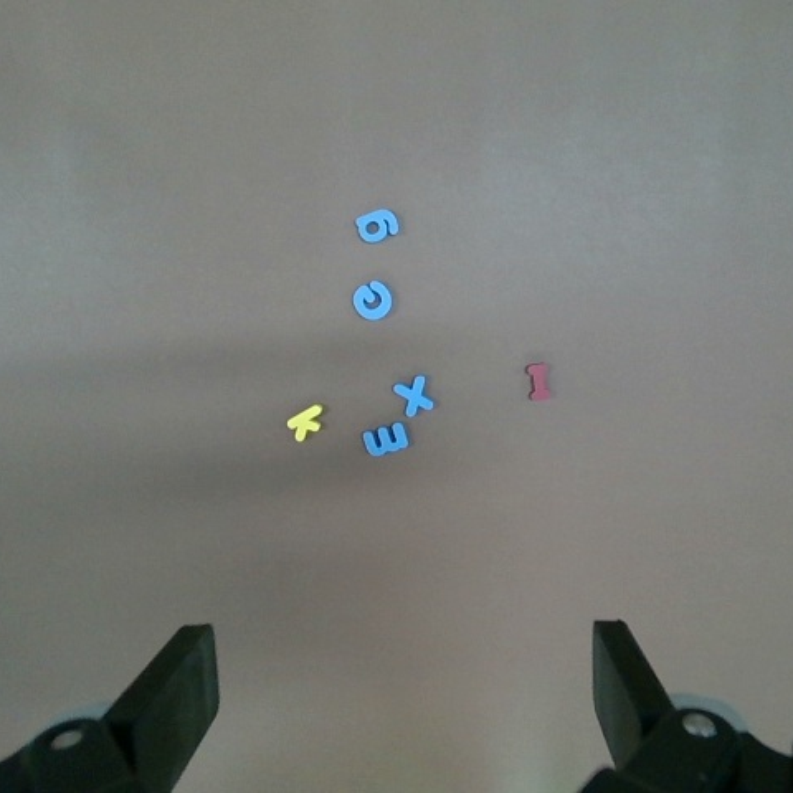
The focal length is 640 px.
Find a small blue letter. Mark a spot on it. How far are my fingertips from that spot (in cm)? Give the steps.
Where the fingertips would meet: at (405, 631), depth ≈ 16.4 cm
Small blue letter: at (375, 223), depth ≈ 53.4 cm
Ahead = object depth - fingertip depth = 53.4 - 16.4 = 37.0 cm
Right of the fingertips ≈ -4.9 cm
Down from the fingertips ≈ -20.6 cm
Total distance = √(ahead² + right² + down²) = √(37.0² + (-4.9)² + (-20.6)²) = 42.6 cm
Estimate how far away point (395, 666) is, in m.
0.617
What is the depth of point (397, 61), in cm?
50.9
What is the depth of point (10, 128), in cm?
52.1
